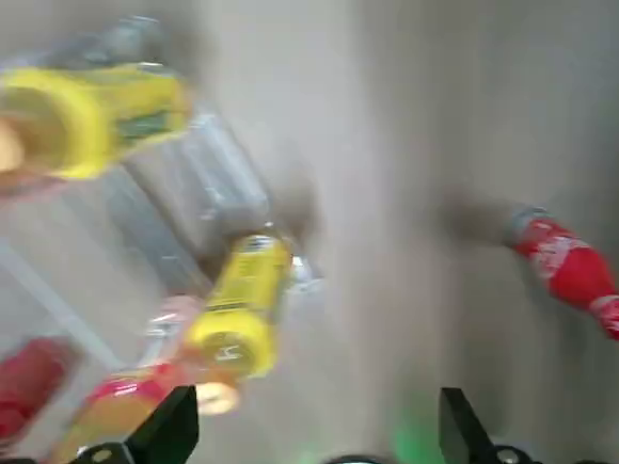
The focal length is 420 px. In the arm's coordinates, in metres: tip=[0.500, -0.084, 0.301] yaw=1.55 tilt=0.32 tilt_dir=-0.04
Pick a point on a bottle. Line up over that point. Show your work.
Bottle: pixel (574, 272)
Spot straight below the gripper: (341, 181)
Error right in the image ≈ 0.191 m
Error up in the image ≈ -0.040 m
Image right, in the arm's axes = (cos(yaw), sin(yaw)) = (cos(1.55), sin(1.55)) = (0.021, 1.000)
Image up, in the arm's axes = (-sin(yaw), cos(yaw)) = (-1.000, 0.021)
Move = error right × image right + error up × image up = 0.191 × (0.021, 1.000) + (-0.040) × (-1.000, 0.021) = (0.044, 0.190) m
New position = tip + move = (0.500, -0.084) + (0.044, 0.190) = (0.544, 0.106) m
Distance to move = √(0.044² + 0.190²) = 0.195 m
Lined up to begin with (within 0.02 m)? 0.195 ≥ 0.02, so no
